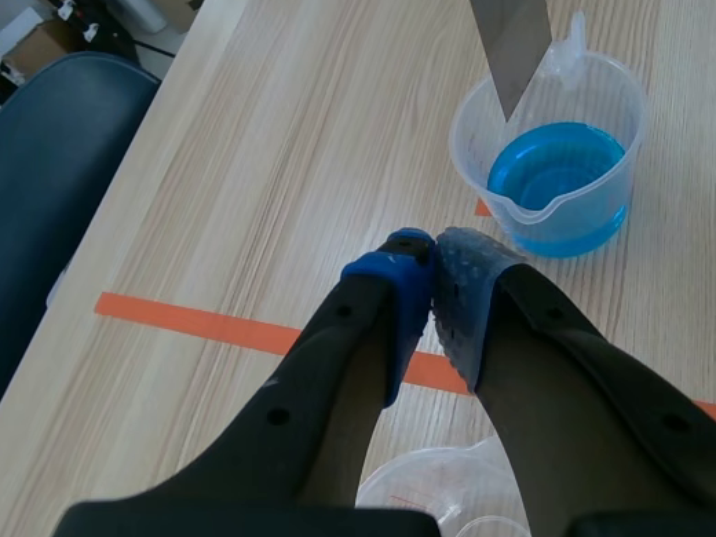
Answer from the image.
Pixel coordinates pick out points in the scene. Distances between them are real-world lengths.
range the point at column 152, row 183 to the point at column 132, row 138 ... 8.2 cm.
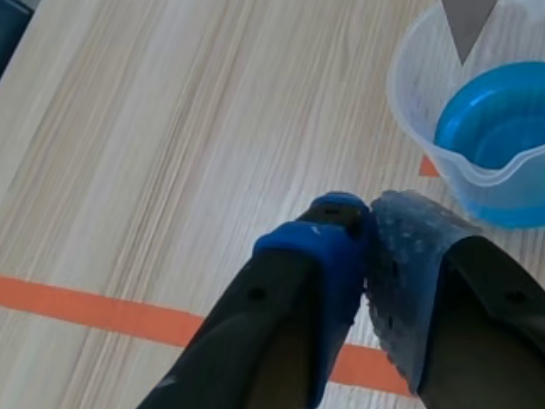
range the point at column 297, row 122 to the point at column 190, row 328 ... 13.9 cm.
